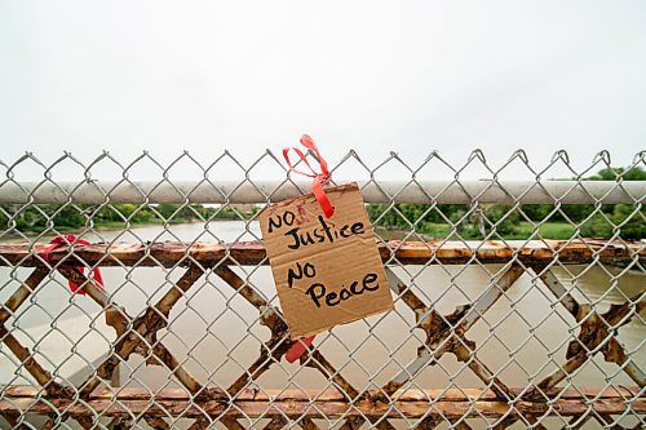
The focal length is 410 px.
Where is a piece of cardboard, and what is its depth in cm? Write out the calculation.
Position in the image: (324, 261)
Endpoints: (305, 195), (343, 323)
Apparent size = √((343 - 305)² + (323 - 195)²) = 134 px
Actual size ≈ 23.0 cm
Depth = focal length · actual size / apparent size = 410 · 23.0 / 134 = 70.4 cm
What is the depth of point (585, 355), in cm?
84.6
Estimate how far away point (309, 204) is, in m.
0.684
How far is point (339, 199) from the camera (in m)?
0.685
